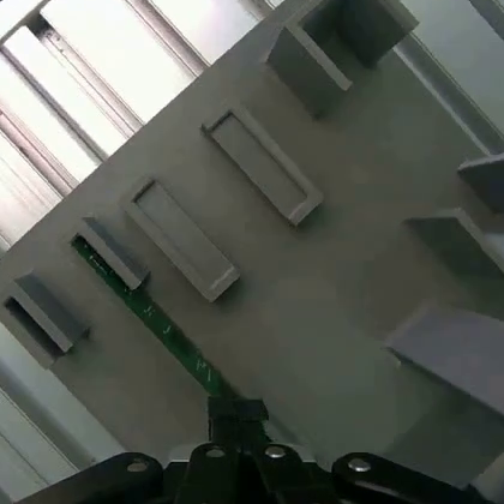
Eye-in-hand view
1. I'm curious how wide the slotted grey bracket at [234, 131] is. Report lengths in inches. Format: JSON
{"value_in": 0.7}
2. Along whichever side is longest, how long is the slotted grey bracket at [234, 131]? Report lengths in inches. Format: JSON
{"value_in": 2.2}
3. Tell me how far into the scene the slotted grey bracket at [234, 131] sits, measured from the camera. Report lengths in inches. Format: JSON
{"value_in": 7.8}
